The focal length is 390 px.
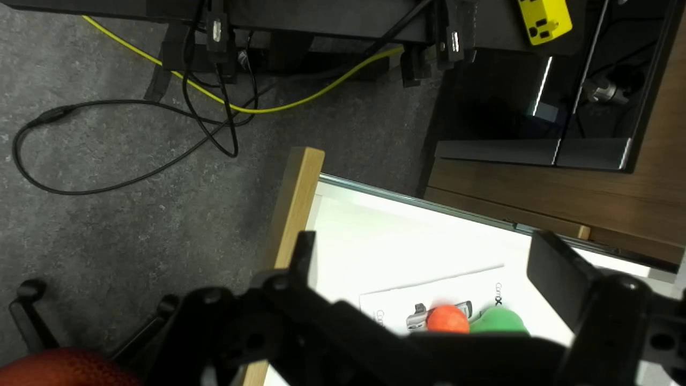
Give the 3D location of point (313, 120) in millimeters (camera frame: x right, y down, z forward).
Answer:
(-91, -216, 1165)

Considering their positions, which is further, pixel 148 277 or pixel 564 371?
pixel 148 277

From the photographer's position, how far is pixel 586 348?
8.1 centimetres

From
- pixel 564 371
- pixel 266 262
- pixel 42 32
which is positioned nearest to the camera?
pixel 564 371

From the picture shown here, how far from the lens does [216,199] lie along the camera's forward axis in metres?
1.15

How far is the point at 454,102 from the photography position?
108.6 cm

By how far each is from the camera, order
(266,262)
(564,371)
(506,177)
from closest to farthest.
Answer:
(564,371) < (266,262) < (506,177)

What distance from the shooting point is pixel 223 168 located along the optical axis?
1137 mm

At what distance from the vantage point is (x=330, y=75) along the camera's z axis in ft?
3.75

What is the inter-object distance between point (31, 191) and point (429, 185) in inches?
42.92

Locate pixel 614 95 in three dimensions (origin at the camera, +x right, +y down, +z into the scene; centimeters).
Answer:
(37.5, -13.7, 54.8)

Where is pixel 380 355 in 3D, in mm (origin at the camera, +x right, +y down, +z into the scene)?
(7, 33, 81)

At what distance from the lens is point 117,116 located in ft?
3.50

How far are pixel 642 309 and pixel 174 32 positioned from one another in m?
1.16

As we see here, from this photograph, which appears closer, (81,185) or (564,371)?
(564,371)

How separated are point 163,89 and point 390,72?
25.64 inches

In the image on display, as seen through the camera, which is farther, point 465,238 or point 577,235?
point 577,235

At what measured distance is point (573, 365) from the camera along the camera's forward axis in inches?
2.97

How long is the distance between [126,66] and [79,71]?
0.376 ft

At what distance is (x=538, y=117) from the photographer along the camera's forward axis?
69.6 centimetres

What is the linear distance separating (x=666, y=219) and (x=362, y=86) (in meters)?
0.86

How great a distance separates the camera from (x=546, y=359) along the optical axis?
0.287ft

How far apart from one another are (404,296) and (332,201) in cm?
16.1
